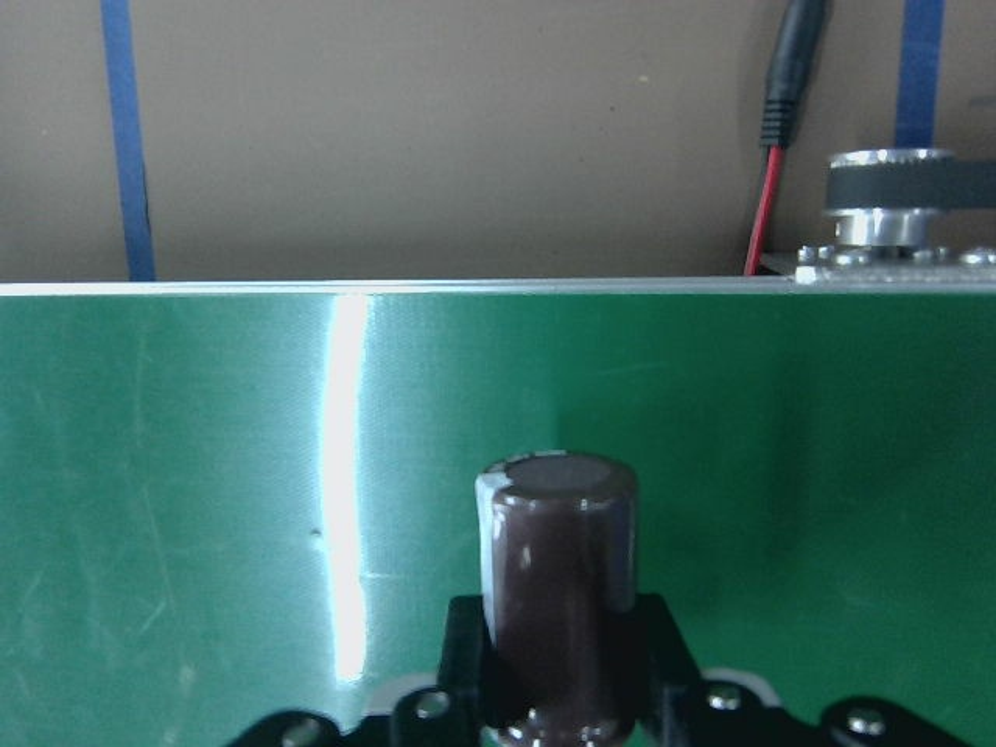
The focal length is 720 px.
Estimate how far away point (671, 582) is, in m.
0.166
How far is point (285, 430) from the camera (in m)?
0.177
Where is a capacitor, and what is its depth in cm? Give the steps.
Position in the image: (554, 509)
Edges: (483, 599), (634, 599)
Apparent span = 634 - 483 = 151 px
Real span ≈ 2.9 cm
Distance = focal length · real span / apparent span = 720 · 2.9 / 151 = 13.8 cm
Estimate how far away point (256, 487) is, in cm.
18.2
